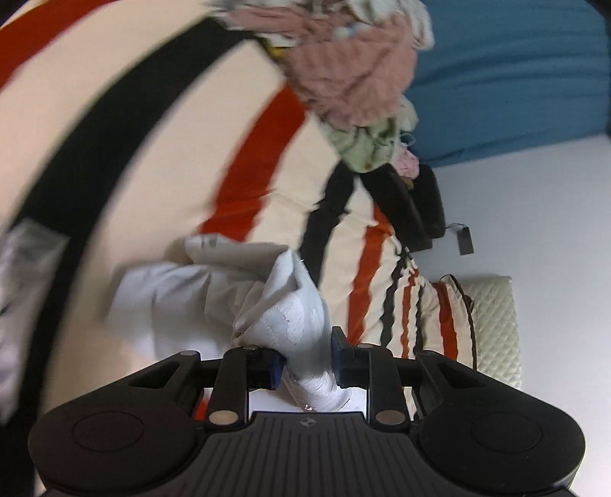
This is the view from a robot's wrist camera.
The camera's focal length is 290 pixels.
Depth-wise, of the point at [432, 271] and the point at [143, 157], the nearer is the point at [143, 157].
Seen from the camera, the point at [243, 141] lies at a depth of 39 centimetres.
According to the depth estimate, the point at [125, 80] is 22 centimetres from the camera.
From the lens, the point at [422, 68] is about 117 centimetres away.
